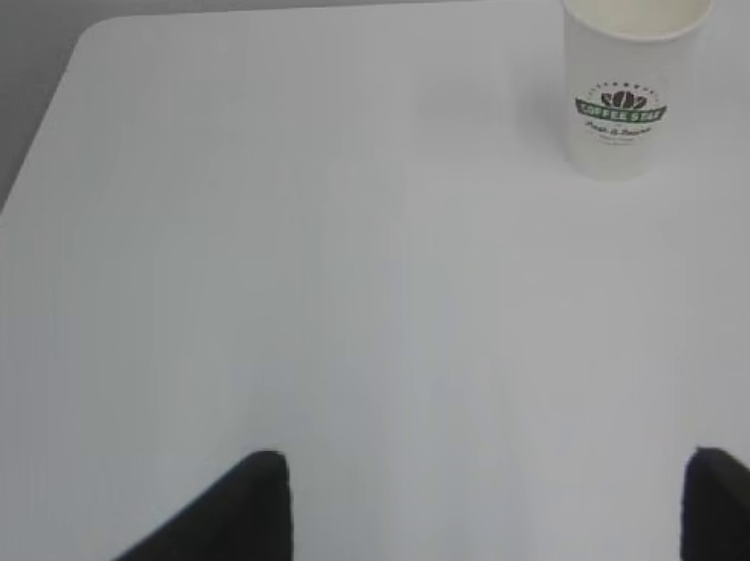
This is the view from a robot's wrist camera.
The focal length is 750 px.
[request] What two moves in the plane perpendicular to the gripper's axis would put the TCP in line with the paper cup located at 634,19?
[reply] Right: 3.8in / up: 2.8in.
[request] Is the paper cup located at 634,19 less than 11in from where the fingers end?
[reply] No.
